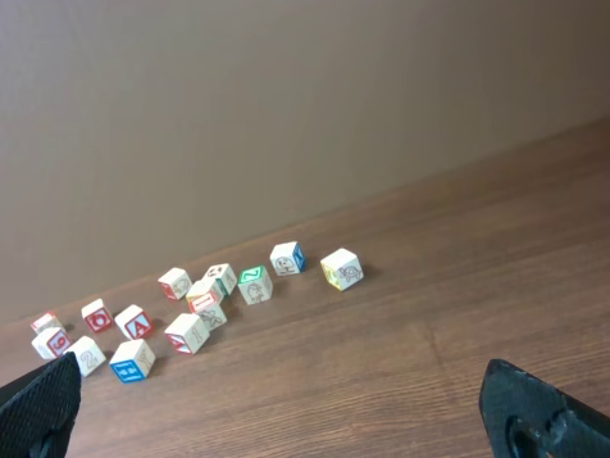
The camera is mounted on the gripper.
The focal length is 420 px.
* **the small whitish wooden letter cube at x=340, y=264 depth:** 44 cm
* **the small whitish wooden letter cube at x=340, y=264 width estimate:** 4 cm
